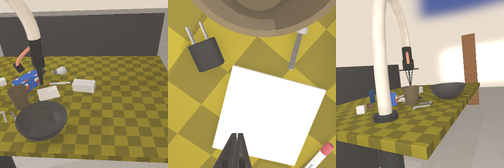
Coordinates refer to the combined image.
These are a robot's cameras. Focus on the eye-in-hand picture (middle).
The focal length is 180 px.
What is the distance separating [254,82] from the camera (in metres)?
0.18

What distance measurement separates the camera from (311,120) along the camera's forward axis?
0.640ft

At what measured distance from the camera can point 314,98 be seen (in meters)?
0.19

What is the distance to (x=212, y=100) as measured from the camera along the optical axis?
0.19 meters

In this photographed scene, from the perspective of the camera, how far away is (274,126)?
19.7 cm

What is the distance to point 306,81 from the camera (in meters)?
0.18

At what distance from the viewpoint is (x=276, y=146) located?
20.6 centimetres

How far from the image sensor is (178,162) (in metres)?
0.22

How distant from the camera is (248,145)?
0.21m
